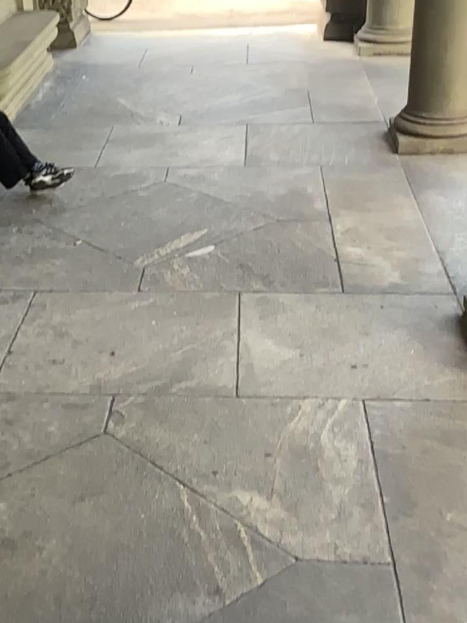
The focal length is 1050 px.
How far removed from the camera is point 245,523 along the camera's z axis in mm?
3448

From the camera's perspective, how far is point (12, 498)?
11.6ft

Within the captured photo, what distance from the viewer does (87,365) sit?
4407mm

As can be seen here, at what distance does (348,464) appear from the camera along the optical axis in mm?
3772

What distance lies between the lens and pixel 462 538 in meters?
3.39

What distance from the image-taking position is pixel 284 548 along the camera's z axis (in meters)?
3.33

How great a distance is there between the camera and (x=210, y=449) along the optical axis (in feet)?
12.6
